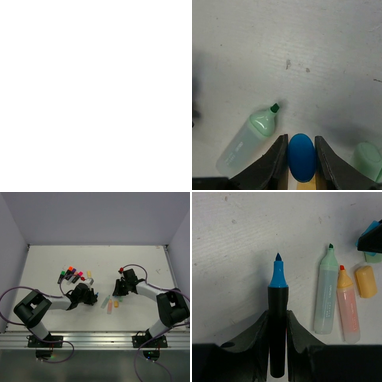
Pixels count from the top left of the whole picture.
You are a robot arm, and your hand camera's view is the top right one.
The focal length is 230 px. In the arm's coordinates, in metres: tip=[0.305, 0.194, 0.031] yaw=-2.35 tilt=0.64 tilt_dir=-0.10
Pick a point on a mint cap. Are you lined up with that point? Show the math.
Mint cap: pixel (368, 162)
Where the gripper would land if it went straight down: (314, 118)
Gap right in the picture: about 0.043 m
Gap up in the picture: about -0.014 m
Picture right, in the arm's axes = (cos(yaw), sin(yaw)) = (cos(-2.35), sin(-2.35)) = (-0.703, -0.711)
Picture up, in the arm's axes = (-sin(yaw), cos(yaw)) = (0.711, -0.703)
Move = gap right * picture right + gap up * picture up = 0.043 * (-0.703, -0.711) + (-0.014) * (0.711, -0.703) = (-0.040, -0.021) m
Goal = tip + move = (0.305, 0.194) + (-0.040, -0.021) = (0.265, 0.173) m
Distance to move = sqrt((-0.040)^2 + (-0.021)^2) = 0.045 m
Lined up (within 0.02 m)? 0.045 >= 0.02, so no
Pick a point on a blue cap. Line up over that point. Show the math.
Blue cap: pixel (301, 157)
Where the gripper would land if it went straight down: (314, 118)
Gap right in the picture: about 0.012 m (measured in the arm's xy plane; from this camera angle, the point appears left of the landing spot)
Gap up in the picture: about 0.001 m
Picture right, in the arm's axes = (cos(yaw), sin(yaw)) = (cos(-2.35), sin(-2.35)) = (-0.703, -0.711)
Picture up, in the arm's axes = (-sin(yaw), cos(yaw)) = (0.711, -0.703)
Move = gap right * picture right + gap up * picture up = 0.012 * (-0.703, -0.711) + 0.001 * (0.711, -0.703) = (-0.008, -0.009) m
Goal = tip + move = (0.305, 0.194) + (-0.008, -0.009) = (0.297, 0.185) m
Distance to move = sqrt((-0.008)^2 + (-0.009)^2) = 0.012 m
Lined up to begin with (within 0.02 m)? 0.012 < 0.02, so yes
